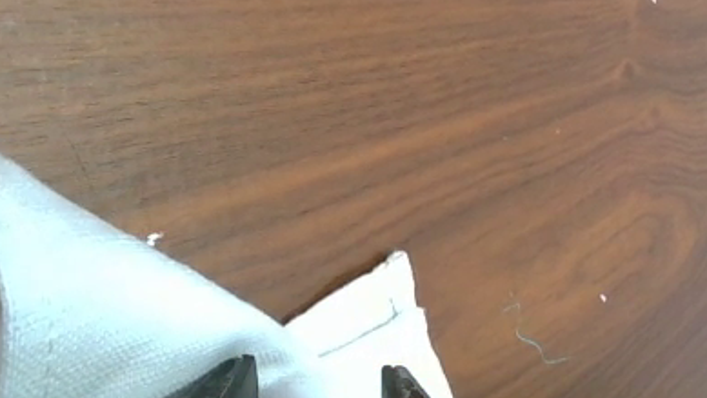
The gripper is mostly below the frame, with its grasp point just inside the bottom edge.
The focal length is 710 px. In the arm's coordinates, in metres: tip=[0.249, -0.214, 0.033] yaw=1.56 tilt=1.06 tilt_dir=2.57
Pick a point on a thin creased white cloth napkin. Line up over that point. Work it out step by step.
Thin creased white cloth napkin: at (39, 329)
Where the gripper would land: (271, 371)
Offset right in the image: about -0.052 m
Offset up in the image: about 0.013 m
Image right, in the arm's axes = (cos(yaw), sin(yaw)) = (cos(1.56), sin(1.56)) = (0.011, 1.000)
Image up, in the arm's axes = (-sin(yaw), cos(yaw)) = (-1.000, 0.011)
Move = offset right * image right + offset up * image up = -0.052 * (0.011, 1.000) + 0.013 * (-1.000, 0.011) = (-0.014, -0.052) m
Goal = tip + move = (0.249, -0.214) + (-0.014, -0.052) = (0.235, -0.266) m
Distance to move = sqrt((-0.014)^2 + (-0.052)^2) = 0.054 m
Already lined up (within 0.02 m)? 0.054 >= 0.02, so no
